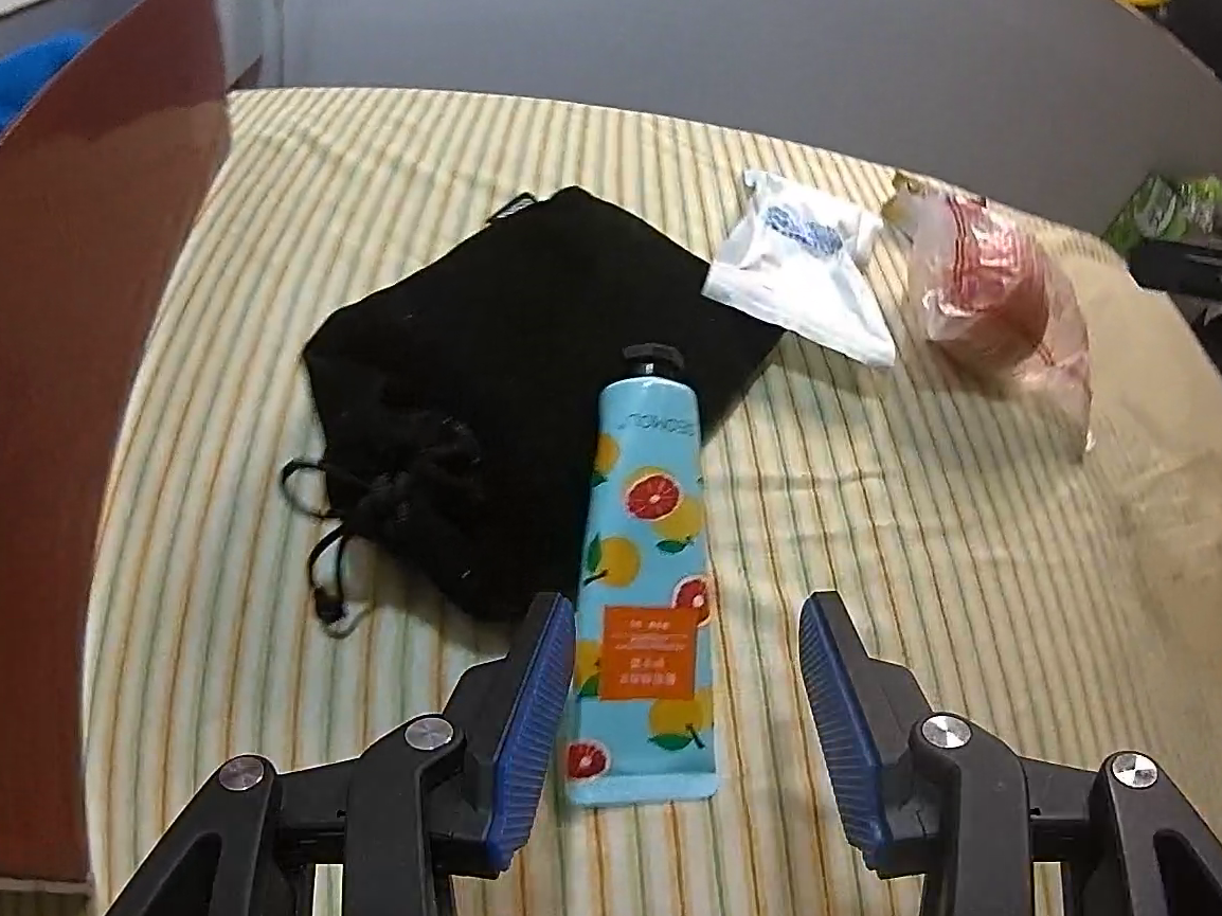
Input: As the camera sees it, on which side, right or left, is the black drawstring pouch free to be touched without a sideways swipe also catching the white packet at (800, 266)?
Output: Left
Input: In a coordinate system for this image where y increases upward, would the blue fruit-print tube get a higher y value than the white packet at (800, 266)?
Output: No
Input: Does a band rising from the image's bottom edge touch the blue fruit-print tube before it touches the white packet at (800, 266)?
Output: Yes
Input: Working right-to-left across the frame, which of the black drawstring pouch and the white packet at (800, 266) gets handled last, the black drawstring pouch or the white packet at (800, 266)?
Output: The black drawstring pouch
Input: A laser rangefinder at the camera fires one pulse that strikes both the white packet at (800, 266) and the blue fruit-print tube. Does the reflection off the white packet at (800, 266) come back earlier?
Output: No
